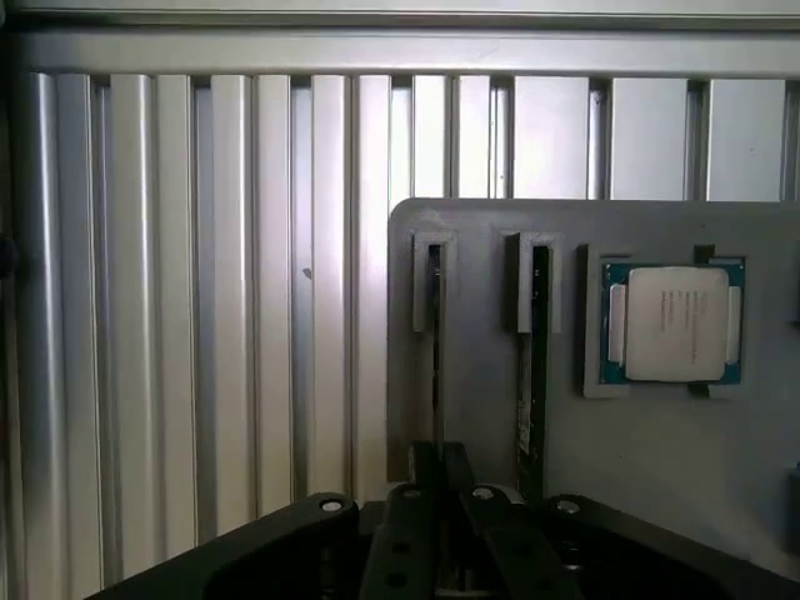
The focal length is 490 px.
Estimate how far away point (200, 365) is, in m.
0.20
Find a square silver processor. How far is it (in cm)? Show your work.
Pixel: (676, 324)
Opposite edges: (676, 266), (676, 381)
Apparent span = 381 - 266 = 115 px
Physical span ≈ 4.2 cm
Depth = focal length · physical span / apparent span = 490 · 4.2 / 115 = 17.9 cm
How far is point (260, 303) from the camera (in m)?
0.20
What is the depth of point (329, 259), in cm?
20.0
